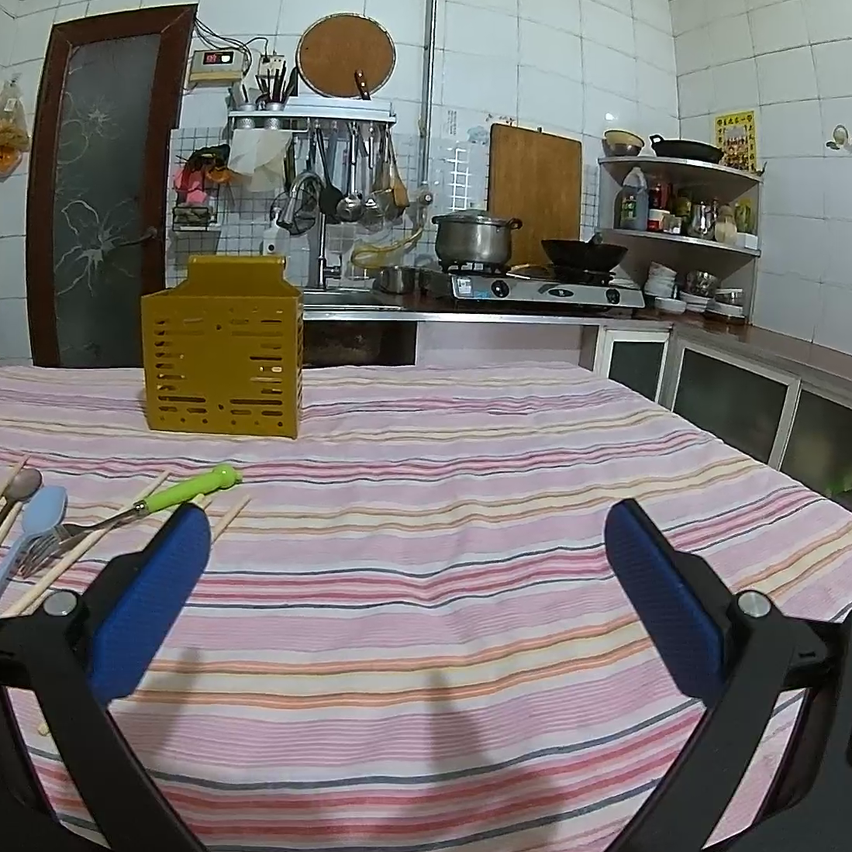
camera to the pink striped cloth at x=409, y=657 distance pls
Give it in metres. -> 0.189 m.
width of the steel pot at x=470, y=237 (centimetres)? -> 16.3 cm.
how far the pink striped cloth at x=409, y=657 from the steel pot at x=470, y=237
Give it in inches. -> 52.6 in.
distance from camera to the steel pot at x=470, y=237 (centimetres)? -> 140.6 cm.
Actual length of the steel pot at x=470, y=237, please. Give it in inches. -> 9.1 in.
